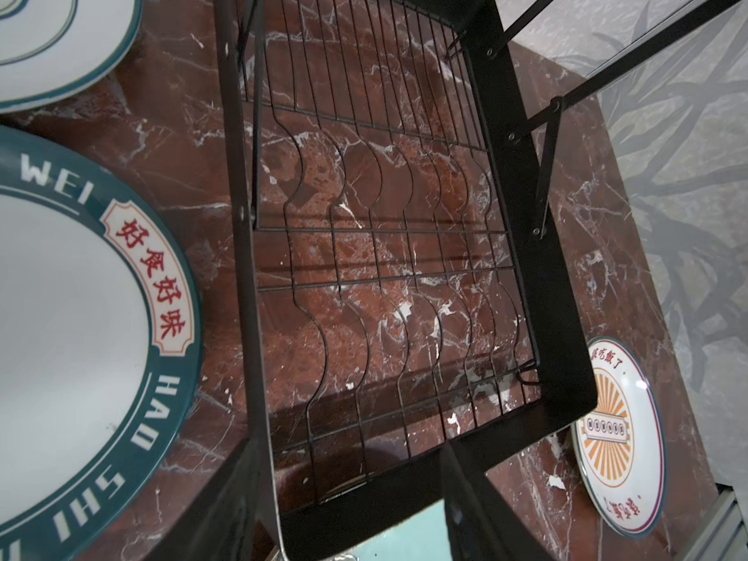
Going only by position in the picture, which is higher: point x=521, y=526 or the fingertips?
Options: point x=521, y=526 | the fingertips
the fingertips

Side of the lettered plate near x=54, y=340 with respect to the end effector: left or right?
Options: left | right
left

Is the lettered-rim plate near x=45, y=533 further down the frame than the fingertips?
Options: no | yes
yes

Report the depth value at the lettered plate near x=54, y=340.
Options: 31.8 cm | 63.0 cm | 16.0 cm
16.0 cm

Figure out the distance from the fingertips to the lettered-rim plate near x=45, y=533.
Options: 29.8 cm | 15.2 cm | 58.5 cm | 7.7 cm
15.2 cm

